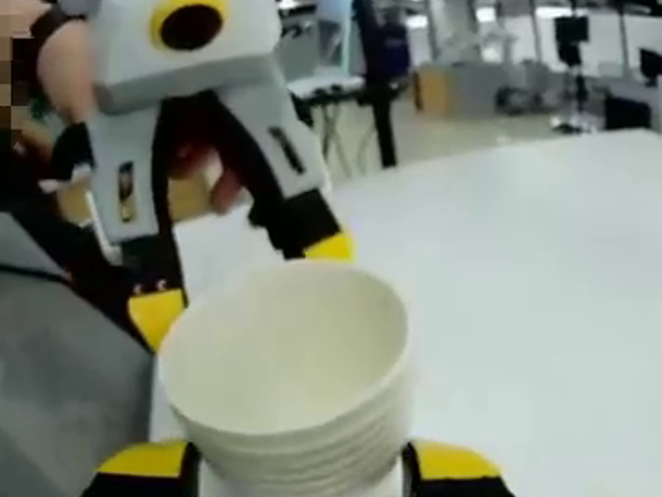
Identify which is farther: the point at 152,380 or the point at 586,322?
the point at 152,380

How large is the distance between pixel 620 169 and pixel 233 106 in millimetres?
663

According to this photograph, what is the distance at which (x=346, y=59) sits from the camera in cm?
51.8

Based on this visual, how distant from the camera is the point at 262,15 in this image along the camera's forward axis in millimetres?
123

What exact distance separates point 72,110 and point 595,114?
17.130 ft

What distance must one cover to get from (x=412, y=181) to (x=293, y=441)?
1.677ft

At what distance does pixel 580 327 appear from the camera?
233 millimetres

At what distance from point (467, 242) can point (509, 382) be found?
7.30 inches

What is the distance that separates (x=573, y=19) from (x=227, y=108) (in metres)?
4.842

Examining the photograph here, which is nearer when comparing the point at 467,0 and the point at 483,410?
the point at 483,410

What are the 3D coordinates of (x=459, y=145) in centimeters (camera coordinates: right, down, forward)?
(132.7, -106.2, 374.2)

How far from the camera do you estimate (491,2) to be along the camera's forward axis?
4404 millimetres

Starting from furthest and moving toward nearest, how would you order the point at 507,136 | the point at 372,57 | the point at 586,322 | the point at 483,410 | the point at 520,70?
the point at 520,70, the point at 507,136, the point at 372,57, the point at 586,322, the point at 483,410

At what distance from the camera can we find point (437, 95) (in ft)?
15.673

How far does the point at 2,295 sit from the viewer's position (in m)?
0.180

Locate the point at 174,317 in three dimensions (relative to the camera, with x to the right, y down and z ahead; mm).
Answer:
(-54, 24, 127)

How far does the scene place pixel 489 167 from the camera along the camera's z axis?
0.576m

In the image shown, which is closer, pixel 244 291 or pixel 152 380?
pixel 244 291

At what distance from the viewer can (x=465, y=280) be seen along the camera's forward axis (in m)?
0.310

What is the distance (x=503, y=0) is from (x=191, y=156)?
235.88 inches

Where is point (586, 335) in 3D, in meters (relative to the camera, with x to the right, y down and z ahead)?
(0.181, 0.057, 0.226)

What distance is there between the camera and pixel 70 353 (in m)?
0.208

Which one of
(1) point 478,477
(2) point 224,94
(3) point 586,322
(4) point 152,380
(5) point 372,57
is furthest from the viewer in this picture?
(5) point 372,57
